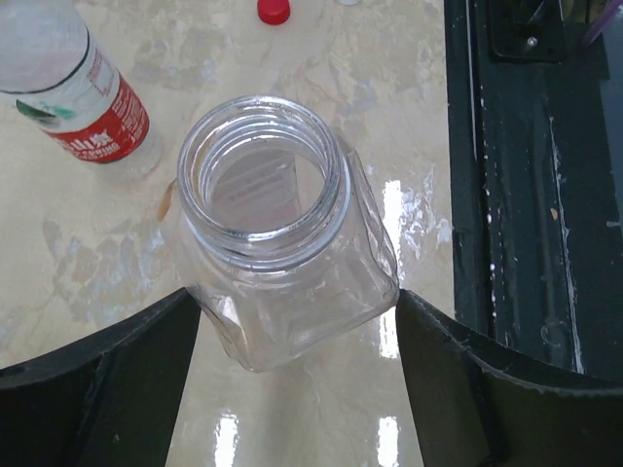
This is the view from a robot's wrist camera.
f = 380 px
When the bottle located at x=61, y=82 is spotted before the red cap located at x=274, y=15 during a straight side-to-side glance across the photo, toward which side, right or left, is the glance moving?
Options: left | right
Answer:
right
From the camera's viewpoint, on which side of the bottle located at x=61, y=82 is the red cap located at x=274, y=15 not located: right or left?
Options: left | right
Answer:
left
